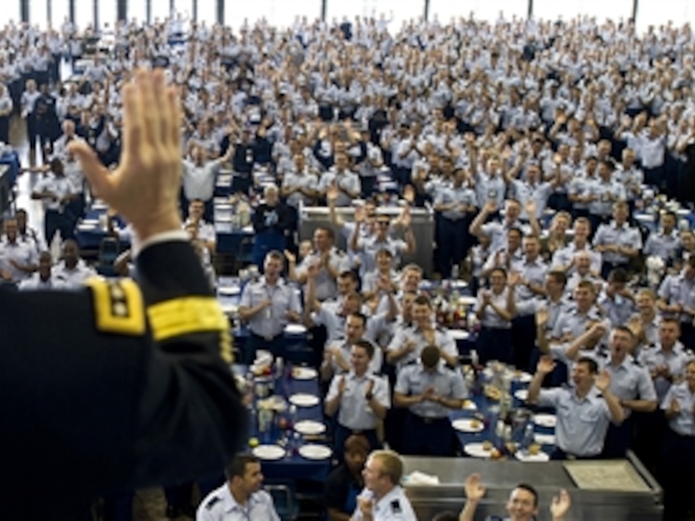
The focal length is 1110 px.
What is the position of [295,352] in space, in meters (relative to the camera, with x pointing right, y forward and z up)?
(-0.43, 9.15, -0.76)

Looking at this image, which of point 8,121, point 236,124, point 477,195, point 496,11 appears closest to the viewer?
point 477,195

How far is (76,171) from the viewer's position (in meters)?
12.7

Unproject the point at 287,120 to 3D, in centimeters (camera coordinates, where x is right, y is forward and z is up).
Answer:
(-85, 1566, 199)

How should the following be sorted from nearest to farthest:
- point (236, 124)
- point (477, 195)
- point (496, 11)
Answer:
point (477, 195)
point (236, 124)
point (496, 11)

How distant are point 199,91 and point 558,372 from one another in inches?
444

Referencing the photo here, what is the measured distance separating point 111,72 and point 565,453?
51.8ft

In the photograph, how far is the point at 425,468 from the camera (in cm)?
634

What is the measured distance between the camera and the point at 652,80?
68.8ft

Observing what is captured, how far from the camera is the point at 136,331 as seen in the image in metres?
1.13

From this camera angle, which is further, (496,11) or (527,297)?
(496,11)

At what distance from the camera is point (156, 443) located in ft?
3.74

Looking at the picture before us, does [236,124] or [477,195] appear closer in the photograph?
[477,195]

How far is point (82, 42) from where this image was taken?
27.0m

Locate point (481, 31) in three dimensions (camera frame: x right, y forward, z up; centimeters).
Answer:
(326, 2702, 560)

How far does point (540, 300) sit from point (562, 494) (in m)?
4.21

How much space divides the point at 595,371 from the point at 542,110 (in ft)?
40.6

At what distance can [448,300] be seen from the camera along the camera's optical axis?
33.3ft

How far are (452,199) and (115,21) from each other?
19938 millimetres

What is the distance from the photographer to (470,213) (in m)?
12.5

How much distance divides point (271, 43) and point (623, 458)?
62.9 ft

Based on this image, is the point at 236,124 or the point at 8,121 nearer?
the point at 236,124

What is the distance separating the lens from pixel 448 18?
31488 millimetres
